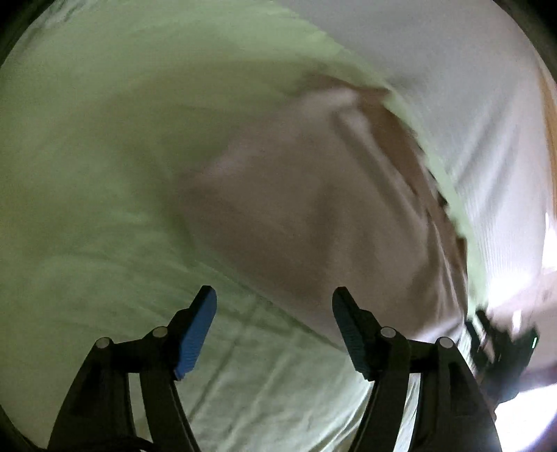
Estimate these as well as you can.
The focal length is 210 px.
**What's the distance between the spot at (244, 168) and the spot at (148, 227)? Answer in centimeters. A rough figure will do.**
8 centimetres

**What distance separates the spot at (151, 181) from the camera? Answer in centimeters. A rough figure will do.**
13 centimetres

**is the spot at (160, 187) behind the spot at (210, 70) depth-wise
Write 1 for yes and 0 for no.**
0

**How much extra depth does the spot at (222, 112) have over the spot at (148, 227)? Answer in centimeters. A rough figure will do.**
4 centimetres

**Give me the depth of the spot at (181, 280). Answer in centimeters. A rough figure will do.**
13 centimetres

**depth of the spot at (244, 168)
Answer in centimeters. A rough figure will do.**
16 centimetres

